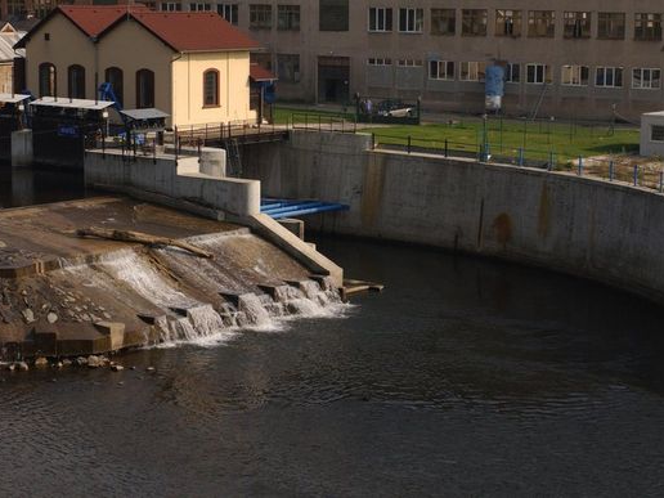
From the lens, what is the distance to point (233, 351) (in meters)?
57.9

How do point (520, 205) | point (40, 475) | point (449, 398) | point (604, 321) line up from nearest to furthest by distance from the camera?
point (40, 475) < point (449, 398) < point (604, 321) < point (520, 205)

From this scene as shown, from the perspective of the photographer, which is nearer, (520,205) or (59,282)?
(59,282)

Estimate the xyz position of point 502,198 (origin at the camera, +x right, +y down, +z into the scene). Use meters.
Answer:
(8.82, -2.60, 78.89)

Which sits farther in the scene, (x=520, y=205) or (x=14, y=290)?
(x=520, y=205)

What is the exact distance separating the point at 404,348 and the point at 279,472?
49.0 ft

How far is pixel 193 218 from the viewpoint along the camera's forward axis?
2890 inches

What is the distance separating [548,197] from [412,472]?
32798 millimetres

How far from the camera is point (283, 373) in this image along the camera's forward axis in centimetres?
5518

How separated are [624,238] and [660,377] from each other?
1535cm

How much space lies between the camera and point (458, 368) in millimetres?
57163

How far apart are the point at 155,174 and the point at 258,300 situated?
15.0 m

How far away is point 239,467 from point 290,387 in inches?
311

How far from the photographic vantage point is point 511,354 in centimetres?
5929

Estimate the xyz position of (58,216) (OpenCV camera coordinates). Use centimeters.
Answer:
(-1256, -148, 7029)

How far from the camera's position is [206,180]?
73.9 meters

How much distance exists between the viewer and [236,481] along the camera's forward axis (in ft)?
147

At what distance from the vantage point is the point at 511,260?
3086 inches

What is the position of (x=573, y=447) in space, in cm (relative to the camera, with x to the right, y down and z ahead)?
(774, 636, 4891)

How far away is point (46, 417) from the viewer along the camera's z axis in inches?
1961

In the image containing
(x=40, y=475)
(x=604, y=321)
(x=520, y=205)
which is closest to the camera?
(x=40, y=475)

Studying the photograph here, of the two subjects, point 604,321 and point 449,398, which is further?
point 604,321

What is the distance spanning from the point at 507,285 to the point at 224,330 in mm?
17714
